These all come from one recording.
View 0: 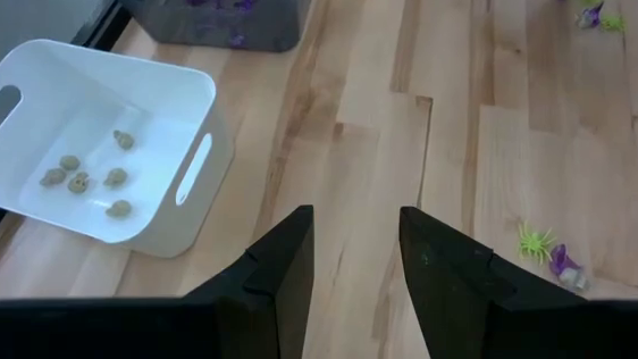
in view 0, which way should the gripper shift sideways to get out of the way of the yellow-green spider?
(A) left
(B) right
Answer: A
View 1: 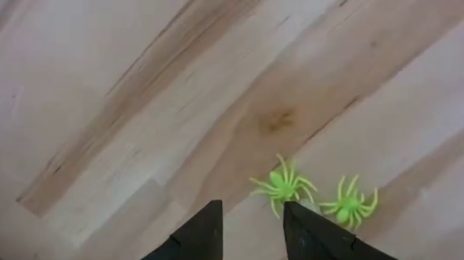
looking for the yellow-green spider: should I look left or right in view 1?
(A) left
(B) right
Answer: B
